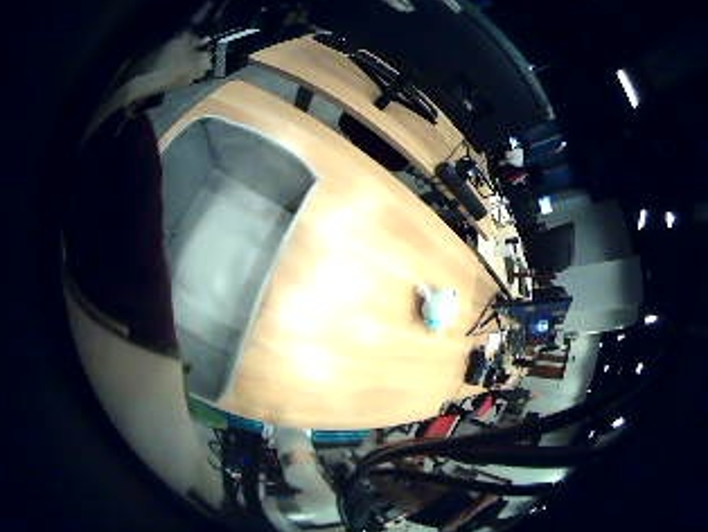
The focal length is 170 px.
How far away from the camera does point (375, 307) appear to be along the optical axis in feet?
1.386

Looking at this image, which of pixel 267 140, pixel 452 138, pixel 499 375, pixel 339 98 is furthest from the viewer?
pixel 499 375

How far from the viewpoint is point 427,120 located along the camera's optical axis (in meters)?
0.500

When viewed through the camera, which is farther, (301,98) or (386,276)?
(301,98)

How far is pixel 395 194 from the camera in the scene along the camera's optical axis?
47.5 cm

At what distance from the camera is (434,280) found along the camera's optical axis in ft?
1.730

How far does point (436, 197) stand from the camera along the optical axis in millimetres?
1000

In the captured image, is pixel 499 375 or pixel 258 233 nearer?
pixel 258 233

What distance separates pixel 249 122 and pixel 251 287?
39.7 centimetres

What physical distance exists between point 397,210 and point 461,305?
46.4 centimetres

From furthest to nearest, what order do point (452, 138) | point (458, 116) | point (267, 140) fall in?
point (452, 138) → point (458, 116) → point (267, 140)

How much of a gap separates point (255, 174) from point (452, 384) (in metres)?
1.054

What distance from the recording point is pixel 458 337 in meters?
0.590

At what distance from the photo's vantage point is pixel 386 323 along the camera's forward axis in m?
0.435

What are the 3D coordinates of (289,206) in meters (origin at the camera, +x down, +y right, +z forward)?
(-0.114, -0.129, 0.310)

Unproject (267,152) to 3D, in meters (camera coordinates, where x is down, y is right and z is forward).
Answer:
(-0.159, -0.130, 0.196)

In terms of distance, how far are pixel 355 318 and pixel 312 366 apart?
145 mm

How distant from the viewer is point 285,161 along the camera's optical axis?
8.07 inches

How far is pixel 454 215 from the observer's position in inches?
48.30

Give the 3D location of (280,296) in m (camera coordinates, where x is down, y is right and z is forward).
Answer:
(0.063, -0.147, 0.327)

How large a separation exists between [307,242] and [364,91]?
0.522 m

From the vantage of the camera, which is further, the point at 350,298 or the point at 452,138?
the point at 452,138

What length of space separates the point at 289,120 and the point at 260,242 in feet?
1.112
